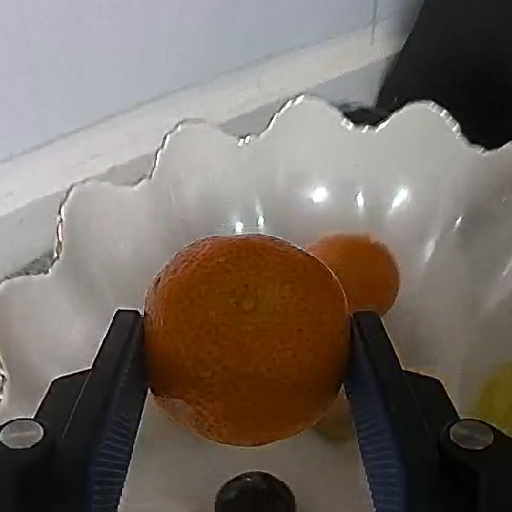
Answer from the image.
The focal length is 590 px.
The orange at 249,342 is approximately 4 centimeters in width.
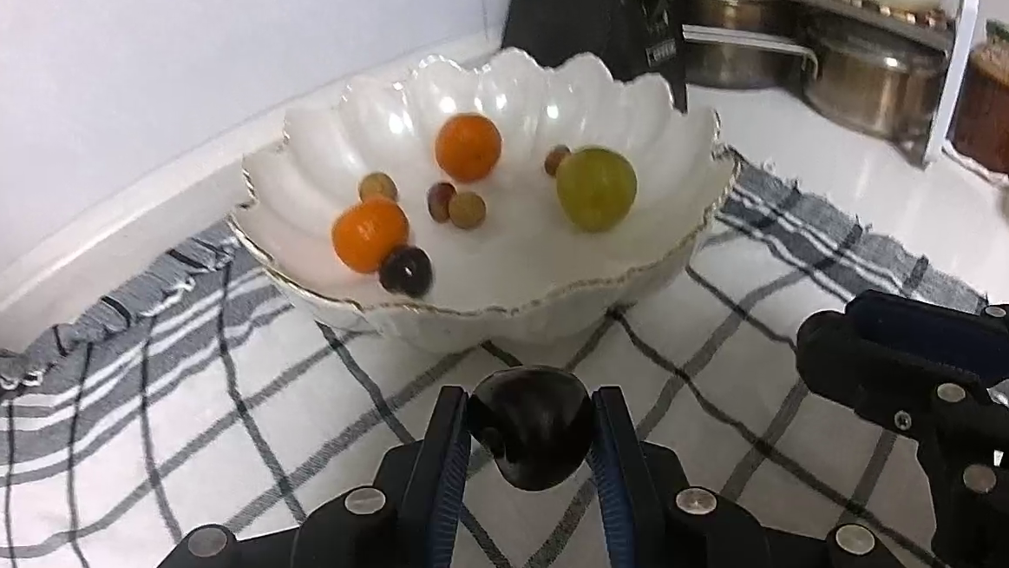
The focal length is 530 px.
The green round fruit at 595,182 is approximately 5 centimeters in width.
